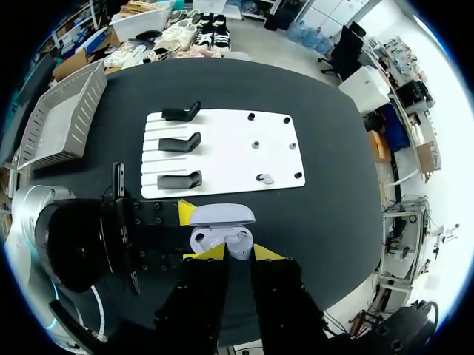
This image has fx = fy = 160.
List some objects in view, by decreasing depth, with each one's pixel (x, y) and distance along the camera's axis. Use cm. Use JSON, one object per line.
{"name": "white plastic board", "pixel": [238, 151], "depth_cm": 26.8}
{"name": "black plastic handle", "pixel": [170, 114], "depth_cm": 22.4}
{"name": "black plastic handle", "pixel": [175, 145], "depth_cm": 21.9}
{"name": "black plastic handle", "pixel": [194, 179], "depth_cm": 21.4}

